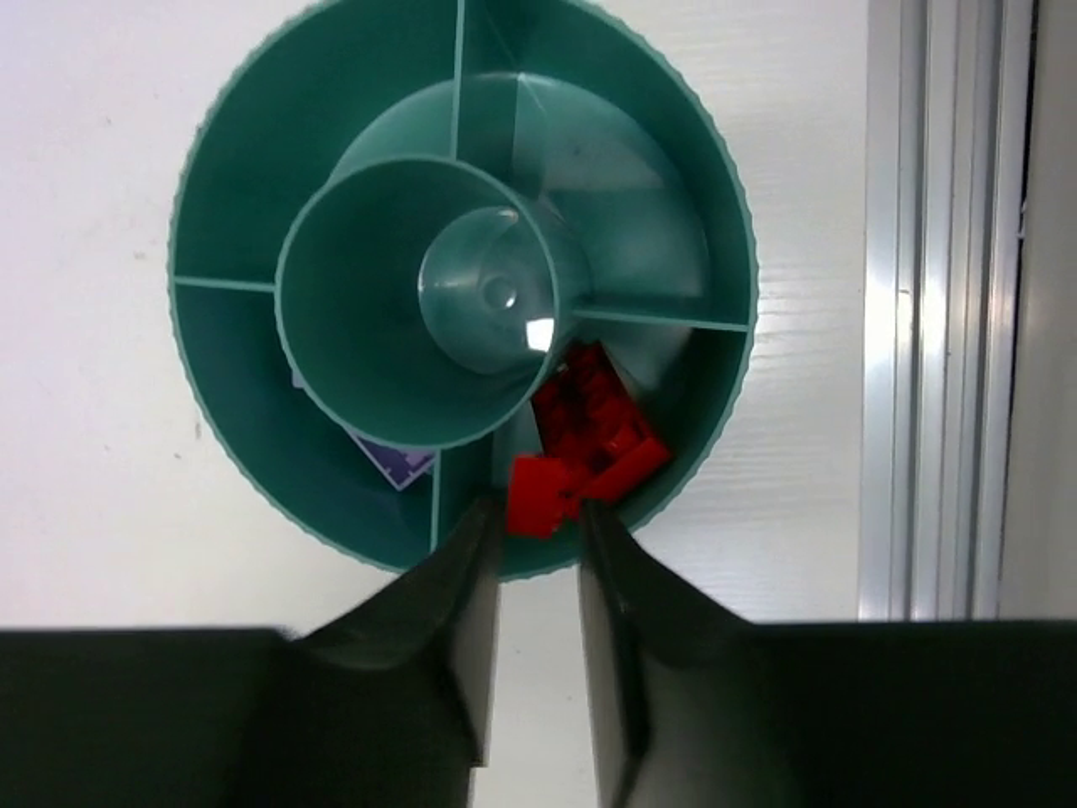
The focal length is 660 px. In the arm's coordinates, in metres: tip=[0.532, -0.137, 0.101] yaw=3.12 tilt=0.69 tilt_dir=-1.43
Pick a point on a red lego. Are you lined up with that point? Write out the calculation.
Red lego: pixel (599, 445)
Where the gripper would land if it went straight down: (553, 474)
Gap right in the image ≈ 0.012 m
Gap up in the image ≈ 0.007 m
Image right, in the arm's axes = (cos(yaw), sin(yaw)) = (cos(3.12), sin(3.12)) = (-1.000, 0.022)
Image up, in the arm's axes = (-sin(yaw), cos(yaw)) = (-0.022, -1.000)
Move = gap right × image right + gap up × image up = 0.012 × (-1.000, 0.022) + 0.007 × (-0.022, -1.000) = (-0.012, -0.007) m
New position = tip + move = (0.532, -0.137) + (-0.012, -0.007) = (0.520, -0.144) m
Length of the move = √((-0.012)² + (-0.007)²) = 0.014 m
Lined up (within 0.02 m)? 0.014 < 0.02, so yes
